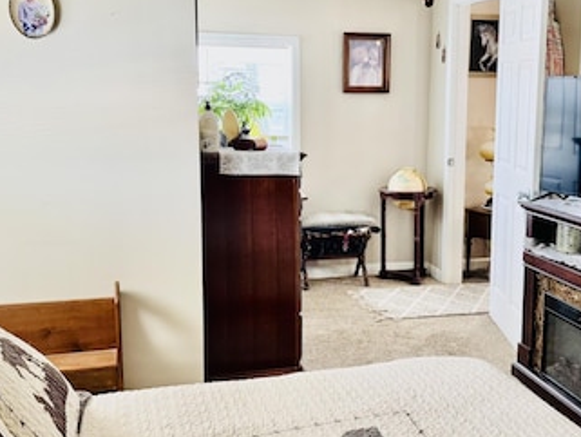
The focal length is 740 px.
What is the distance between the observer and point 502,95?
4.53 meters

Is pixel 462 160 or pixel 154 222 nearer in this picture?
pixel 154 222

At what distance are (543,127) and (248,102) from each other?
1.66 m

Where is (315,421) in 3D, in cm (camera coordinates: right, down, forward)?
(7, 52, 191)

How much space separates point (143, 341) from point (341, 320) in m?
1.77

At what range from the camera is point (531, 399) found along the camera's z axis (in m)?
2.04

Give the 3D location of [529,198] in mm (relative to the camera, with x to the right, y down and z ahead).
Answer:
(1291, -108, 3885)

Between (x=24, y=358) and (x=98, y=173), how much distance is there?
1675mm

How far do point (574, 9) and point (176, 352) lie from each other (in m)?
2.78

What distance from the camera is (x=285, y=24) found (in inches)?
229

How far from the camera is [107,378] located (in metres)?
3.21

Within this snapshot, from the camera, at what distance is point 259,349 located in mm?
3862

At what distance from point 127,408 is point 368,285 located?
3.94 meters

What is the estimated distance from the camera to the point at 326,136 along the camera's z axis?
19.7 feet

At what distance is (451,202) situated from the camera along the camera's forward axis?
574 cm

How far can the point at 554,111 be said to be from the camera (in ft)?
12.3

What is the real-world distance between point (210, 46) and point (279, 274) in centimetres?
261

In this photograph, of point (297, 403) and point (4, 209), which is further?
point (4, 209)

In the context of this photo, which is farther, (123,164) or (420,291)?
(420,291)

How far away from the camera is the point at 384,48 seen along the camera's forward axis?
19.6 feet

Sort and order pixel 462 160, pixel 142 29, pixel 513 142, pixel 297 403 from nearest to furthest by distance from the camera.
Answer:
1. pixel 297 403
2. pixel 142 29
3. pixel 513 142
4. pixel 462 160

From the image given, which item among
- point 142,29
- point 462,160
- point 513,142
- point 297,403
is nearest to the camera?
point 297,403

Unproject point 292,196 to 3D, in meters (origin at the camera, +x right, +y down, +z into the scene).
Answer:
(0.01, -0.11, 3.72)
